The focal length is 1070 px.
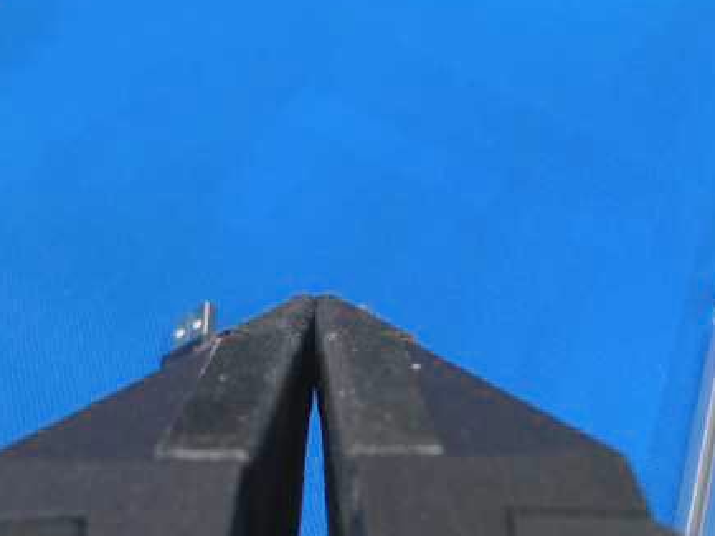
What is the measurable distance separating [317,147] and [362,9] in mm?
81

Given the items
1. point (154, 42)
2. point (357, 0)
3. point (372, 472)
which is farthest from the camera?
point (357, 0)

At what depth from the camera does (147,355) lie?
10.79 inches

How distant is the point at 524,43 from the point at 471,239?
111 millimetres

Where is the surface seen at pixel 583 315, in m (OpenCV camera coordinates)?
(0.067, 0.014, 0.320)

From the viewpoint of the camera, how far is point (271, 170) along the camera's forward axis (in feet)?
1.08

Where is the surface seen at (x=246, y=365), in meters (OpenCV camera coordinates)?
(-0.012, 0.010, 0.114)

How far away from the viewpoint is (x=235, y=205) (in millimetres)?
317

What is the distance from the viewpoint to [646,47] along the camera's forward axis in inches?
16.67

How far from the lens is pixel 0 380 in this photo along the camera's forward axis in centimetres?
25.9

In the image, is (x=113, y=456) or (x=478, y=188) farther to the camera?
(x=478, y=188)

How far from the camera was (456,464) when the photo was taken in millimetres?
81

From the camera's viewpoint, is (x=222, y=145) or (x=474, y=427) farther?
(x=222, y=145)

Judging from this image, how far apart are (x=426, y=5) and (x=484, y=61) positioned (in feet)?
0.11

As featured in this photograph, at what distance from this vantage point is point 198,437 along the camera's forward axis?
89mm

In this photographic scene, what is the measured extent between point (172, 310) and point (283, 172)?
6.7 centimetres

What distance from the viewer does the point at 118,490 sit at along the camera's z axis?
76mm

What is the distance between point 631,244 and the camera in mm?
346

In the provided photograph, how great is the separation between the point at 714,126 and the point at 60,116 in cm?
23.3

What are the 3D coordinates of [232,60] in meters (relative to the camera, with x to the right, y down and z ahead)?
(-0.042, -0.070, 0.362)

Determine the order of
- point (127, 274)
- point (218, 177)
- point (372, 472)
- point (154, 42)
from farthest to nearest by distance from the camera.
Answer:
point (154, 42) → point (218, 177) → point (127, 274) → point (372, 472)

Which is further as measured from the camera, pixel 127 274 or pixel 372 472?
pixel 127 274

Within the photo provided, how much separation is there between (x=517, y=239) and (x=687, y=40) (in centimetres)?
15.2
